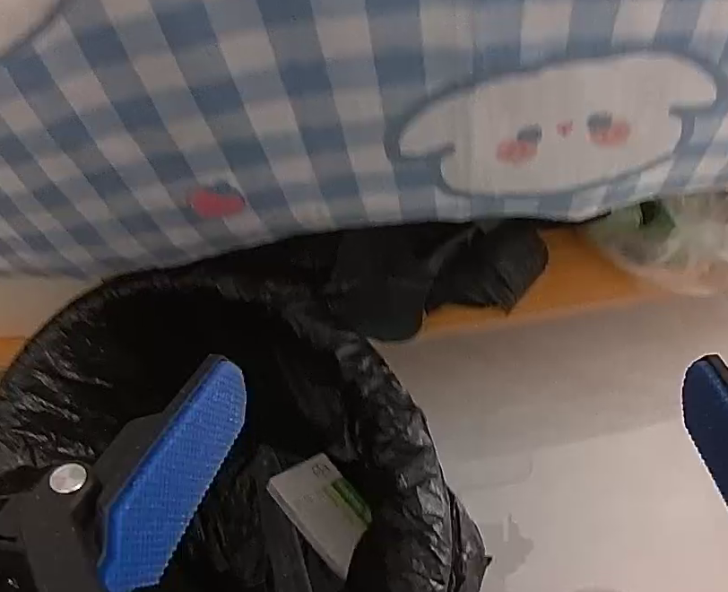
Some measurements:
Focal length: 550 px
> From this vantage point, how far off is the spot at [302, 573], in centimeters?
The spot at [302, 573] sits about 41.8cm away.
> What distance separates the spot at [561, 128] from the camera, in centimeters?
It's roughly 18.4cm from the lens.
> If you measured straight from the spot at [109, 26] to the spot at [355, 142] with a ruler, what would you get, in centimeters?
approx 9.4cm
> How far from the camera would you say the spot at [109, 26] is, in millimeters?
About 135mm.
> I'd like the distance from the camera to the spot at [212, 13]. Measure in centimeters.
Around 13.5cm.
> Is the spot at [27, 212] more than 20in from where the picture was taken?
no
